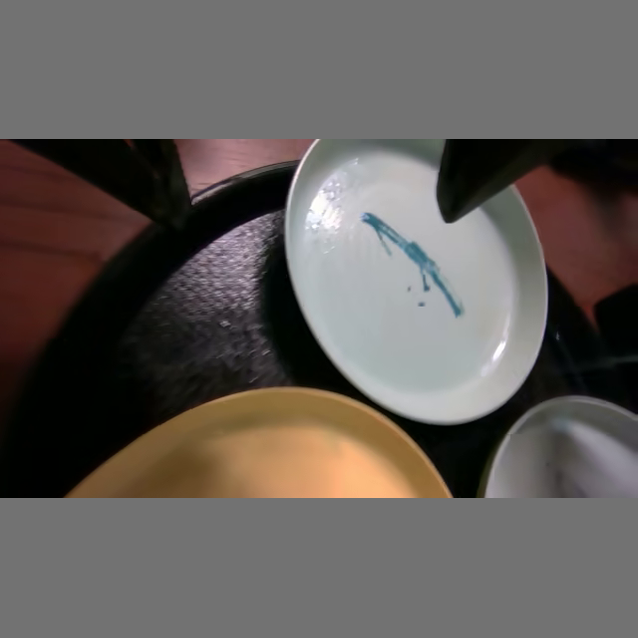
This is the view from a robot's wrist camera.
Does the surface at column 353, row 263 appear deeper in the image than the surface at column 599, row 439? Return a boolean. false
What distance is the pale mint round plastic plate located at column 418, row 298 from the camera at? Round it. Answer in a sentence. Its depth is about 20 cm.
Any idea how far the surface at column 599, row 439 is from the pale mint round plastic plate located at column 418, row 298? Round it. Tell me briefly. Roughly 16 cm.
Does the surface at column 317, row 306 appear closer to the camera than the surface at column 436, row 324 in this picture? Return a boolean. true
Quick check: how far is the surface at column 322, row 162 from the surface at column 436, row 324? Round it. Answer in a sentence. They're about 11 cm apart.
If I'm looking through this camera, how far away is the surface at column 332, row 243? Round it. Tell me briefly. 18 cm.
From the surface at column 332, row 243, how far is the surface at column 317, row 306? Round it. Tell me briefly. Around 4 cm.
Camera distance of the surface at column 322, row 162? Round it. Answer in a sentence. The depth is 18 cm.
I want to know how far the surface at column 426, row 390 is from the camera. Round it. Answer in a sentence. Its depth is about 18 cm.
